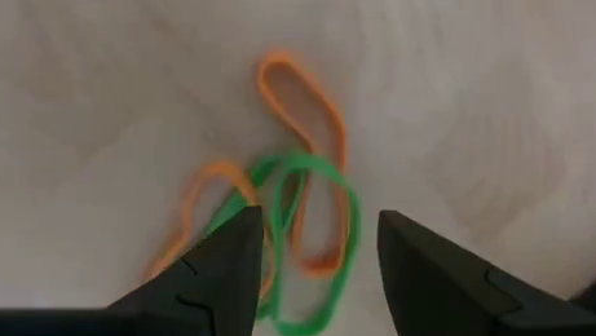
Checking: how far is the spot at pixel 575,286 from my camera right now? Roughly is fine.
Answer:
193 millimeters
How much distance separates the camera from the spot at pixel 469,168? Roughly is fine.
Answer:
150 millimeters
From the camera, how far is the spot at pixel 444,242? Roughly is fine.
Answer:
87 millimeters
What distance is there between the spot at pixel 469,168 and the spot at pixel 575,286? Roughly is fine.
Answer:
94 millimeters
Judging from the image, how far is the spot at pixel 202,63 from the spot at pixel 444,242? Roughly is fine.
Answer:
74 millimeters
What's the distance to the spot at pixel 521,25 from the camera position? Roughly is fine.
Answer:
132 millimeters
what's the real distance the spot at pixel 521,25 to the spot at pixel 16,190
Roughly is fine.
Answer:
157 millimeters
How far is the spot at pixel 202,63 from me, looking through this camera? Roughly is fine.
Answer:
110 millimeters
